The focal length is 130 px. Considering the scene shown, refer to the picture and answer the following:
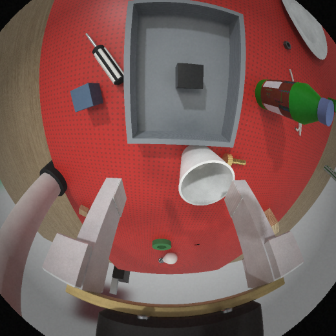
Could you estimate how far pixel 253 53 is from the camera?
119 millimetres

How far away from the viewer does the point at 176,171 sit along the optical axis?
9.45 inches

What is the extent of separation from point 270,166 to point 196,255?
49.8 cm

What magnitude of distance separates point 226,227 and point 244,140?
0.301m

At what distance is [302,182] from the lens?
0.286m

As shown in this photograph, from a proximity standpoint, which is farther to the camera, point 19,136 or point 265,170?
point 19,136

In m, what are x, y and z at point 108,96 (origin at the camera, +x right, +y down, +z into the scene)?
(-0.089, -0.108, 0.163)

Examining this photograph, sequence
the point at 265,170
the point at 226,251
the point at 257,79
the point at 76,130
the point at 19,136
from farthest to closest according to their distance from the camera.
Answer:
1. the point at 19,136
2. the point at 226,251
3. the point at 265,170
4. the point at 76,130
5. the point at 257,79

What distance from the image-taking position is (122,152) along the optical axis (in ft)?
0.712

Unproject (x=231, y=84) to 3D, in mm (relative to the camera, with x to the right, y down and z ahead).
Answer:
(92, -117, 145)

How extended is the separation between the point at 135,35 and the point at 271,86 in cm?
20.2

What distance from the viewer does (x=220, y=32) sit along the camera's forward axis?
0.105 m

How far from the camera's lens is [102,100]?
6.50 inches

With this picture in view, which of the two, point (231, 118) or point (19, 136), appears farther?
point (19, 136)

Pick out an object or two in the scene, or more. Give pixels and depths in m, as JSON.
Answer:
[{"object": "tray", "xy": [155, 72], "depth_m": 0.146}, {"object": "cube", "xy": [189, 75], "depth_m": 0.125}, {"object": "block", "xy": [86, 96], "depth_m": 0.131}, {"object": "bottle", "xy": [289, 103], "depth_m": 0.096}, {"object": "cup", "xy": [204, 176], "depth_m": 0.217}, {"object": "screwdriver", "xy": [107, 62], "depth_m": 0.119}]

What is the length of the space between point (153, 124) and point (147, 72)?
0.079m

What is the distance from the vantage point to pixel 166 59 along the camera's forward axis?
134 millimetres

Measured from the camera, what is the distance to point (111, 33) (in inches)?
4.10
